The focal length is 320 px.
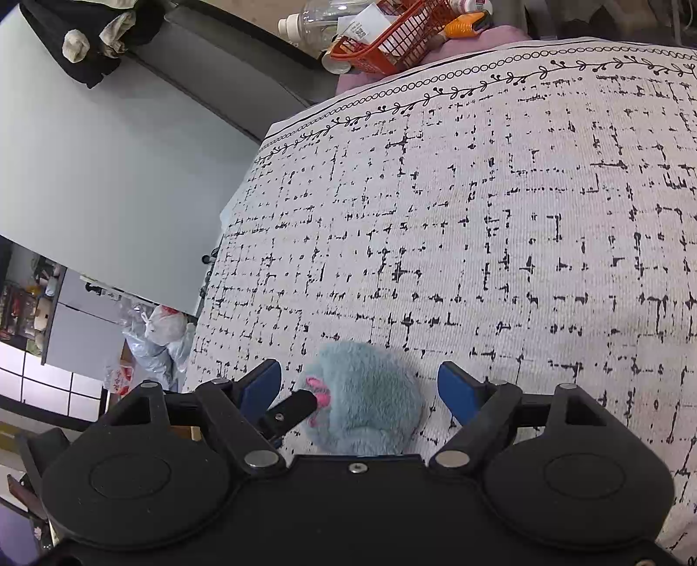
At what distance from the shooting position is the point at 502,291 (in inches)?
8.43

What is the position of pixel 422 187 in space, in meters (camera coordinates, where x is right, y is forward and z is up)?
(0.061, 0.294, 0.095)

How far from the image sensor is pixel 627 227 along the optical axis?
162mm

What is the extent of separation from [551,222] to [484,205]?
59mm

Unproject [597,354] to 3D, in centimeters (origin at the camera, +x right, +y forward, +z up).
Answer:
(14.6, 15.6, -4.1)

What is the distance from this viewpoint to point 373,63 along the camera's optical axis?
0.379m

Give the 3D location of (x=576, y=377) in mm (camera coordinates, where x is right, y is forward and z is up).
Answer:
(133, 161, -55)

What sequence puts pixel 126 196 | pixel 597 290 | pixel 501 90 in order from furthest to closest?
1. pixel 126 196
2. pixel 501 90
3. pixel 597 290

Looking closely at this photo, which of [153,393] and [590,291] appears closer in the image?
[153,393]

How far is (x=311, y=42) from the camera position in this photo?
50.3 cm

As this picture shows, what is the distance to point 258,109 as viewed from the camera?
4.031 ft

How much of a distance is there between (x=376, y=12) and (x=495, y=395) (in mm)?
526

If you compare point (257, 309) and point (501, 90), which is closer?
point (501, 90)

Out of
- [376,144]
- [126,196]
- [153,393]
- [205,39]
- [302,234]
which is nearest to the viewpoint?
[153,393]

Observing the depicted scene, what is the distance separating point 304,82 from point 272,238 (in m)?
0.380

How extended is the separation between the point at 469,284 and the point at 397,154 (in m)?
0.172

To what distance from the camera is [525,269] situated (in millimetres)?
205

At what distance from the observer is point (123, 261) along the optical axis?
42.08 inches

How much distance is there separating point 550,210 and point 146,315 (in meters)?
1.520

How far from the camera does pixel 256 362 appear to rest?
37.0 cm

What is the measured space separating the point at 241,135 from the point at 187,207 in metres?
0.459

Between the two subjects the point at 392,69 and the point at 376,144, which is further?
the point at 392,69

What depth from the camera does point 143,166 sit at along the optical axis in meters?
1.072
